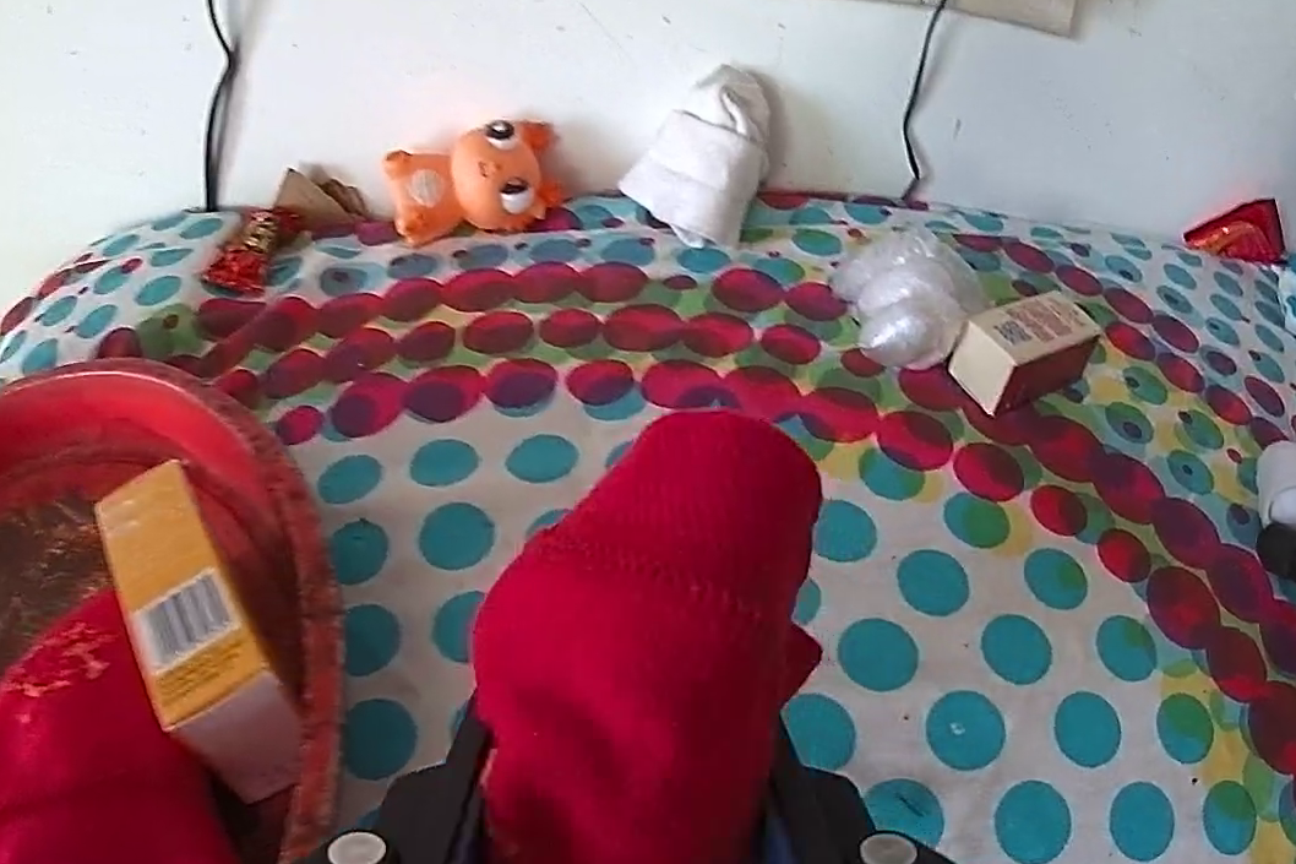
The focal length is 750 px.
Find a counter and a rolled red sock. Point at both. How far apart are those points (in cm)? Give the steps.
Counter: pixel (1001, 642), depth: about 20.7 cm
Rolled red sock: pixel (646, 679), depth: about 8.9 cm
Difference across the image: about 11.6 cm
Depth difference = 20.7 - 8.9 = 11.8 cm
Total distance = sqrt(difference across the image^2 + depth difference^2) = sqrt(11.6^2 + 11.8^2) = 16.5 cm
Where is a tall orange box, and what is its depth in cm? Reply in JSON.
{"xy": [192, 618], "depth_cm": 16.0}
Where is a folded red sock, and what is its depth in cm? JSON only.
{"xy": [70, 802], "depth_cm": 12.6}
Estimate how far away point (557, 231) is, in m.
0.356
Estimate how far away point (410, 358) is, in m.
0.299
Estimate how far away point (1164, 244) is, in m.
0.357
